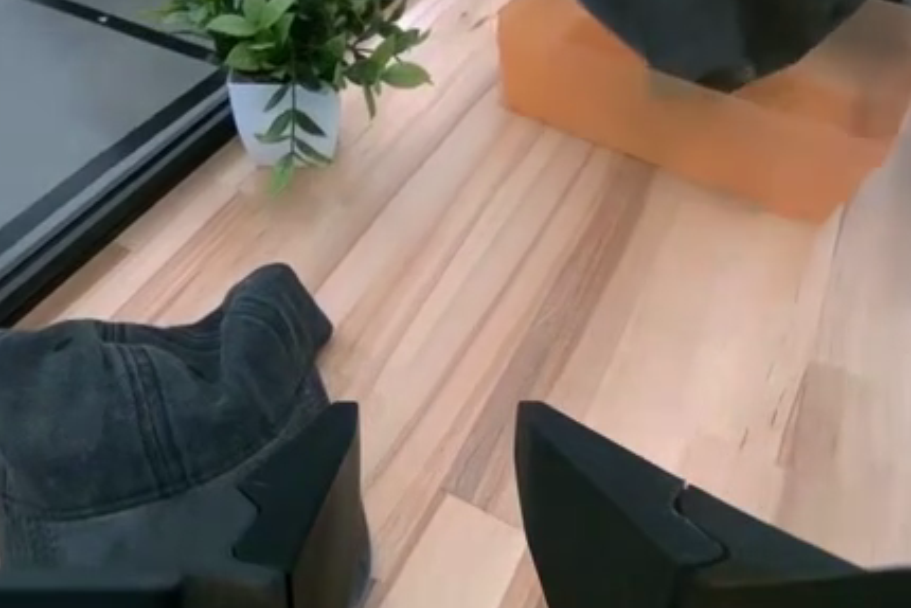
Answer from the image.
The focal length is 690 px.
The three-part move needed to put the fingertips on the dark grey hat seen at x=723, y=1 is eighteen centimetres right, nine centimetres up and thirty-two centimetres forward.
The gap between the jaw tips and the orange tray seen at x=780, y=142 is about thirty-eight centimetres.
